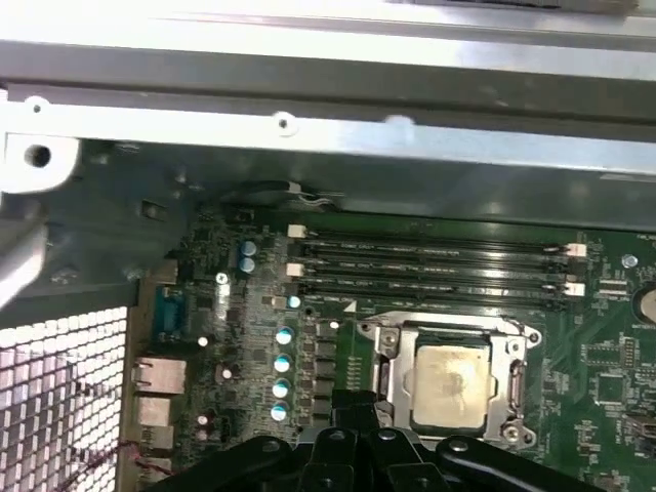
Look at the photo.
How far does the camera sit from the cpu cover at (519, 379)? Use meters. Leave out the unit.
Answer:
0.219
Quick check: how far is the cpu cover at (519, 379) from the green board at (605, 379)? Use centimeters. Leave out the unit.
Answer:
5.2
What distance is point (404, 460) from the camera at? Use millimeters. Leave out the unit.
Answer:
100
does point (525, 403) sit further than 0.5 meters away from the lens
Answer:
no
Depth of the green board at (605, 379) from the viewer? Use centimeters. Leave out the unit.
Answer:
22.5
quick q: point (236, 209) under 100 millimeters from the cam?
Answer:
no
